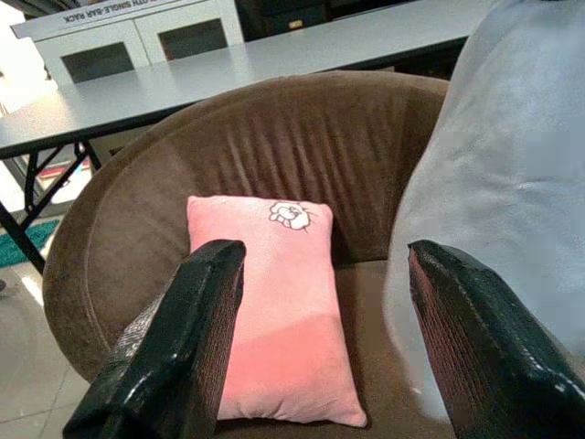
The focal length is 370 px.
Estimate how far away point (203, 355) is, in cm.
6.6
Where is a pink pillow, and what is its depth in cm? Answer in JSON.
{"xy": [289, 372], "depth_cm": 46.7}
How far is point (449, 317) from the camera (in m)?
0.080
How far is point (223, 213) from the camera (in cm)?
65.6
